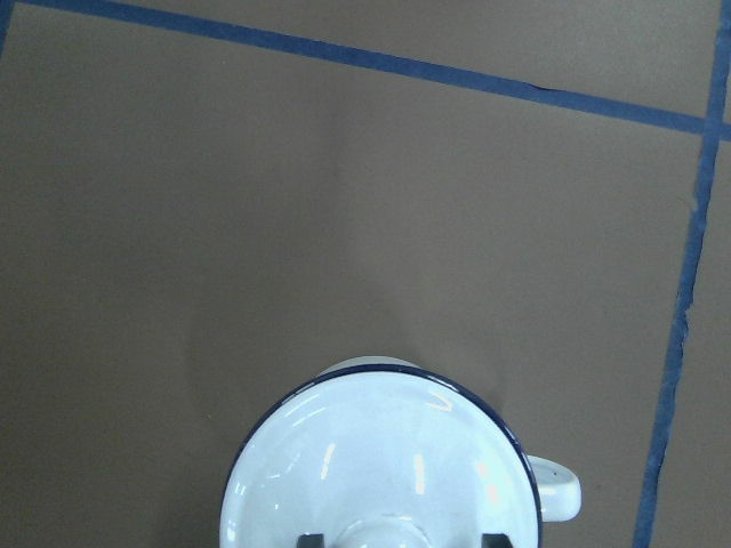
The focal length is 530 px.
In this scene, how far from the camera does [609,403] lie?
286 mm

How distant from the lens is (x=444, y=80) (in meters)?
0.293

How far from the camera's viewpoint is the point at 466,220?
0.952 feet

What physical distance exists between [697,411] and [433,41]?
0.248 metres

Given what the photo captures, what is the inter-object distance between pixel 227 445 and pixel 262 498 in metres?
0.111

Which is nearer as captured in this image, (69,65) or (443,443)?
(443,443)

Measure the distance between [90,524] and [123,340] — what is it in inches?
3.93

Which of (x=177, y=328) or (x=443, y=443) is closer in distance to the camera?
(x=443, y=443)

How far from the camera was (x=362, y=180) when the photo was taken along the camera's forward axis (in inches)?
11.45

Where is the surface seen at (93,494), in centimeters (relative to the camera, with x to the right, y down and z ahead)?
(-14.6, 11.7, 28.4)

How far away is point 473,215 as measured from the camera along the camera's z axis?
0.952 ft

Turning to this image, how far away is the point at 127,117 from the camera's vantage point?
293mm

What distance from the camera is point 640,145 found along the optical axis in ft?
0.958

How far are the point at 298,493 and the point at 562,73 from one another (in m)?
0.255

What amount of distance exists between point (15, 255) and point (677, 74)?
1.243 feet

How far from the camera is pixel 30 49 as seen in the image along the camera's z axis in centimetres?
29.4

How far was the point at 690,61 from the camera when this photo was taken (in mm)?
294

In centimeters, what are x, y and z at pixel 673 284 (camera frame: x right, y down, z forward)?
(16.8, 0.5, 28.9)

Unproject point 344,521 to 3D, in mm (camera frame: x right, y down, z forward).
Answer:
(-7, 83, 179)
